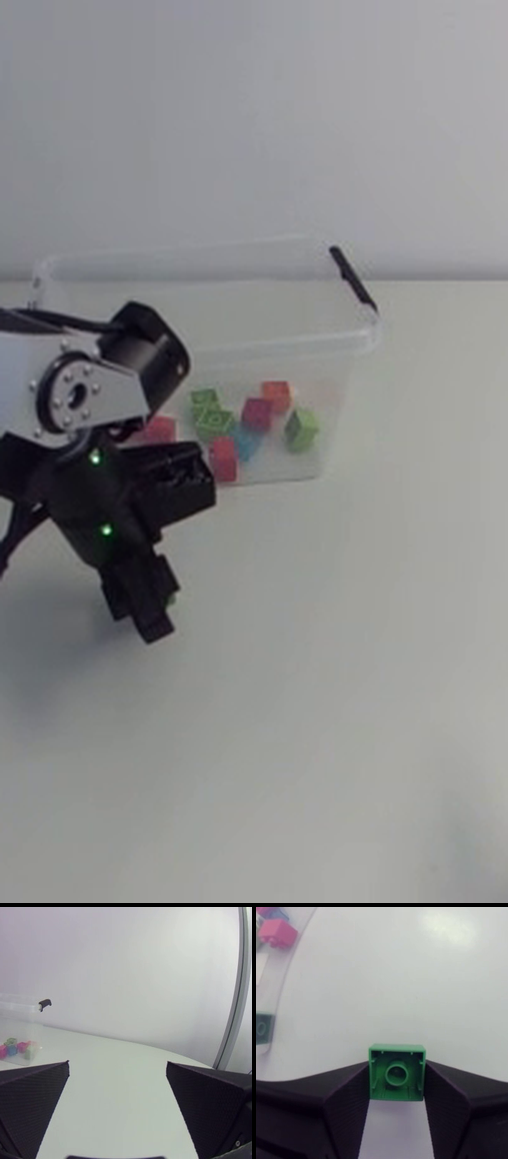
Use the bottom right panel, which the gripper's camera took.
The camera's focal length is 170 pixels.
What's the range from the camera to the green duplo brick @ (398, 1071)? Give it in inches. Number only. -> 4.2
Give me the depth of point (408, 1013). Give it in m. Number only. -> 0.135
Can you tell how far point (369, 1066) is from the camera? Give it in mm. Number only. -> 100
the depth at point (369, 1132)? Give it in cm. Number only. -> 14.5
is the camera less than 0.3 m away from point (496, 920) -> Yes.
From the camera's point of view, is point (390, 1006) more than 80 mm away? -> Yes.
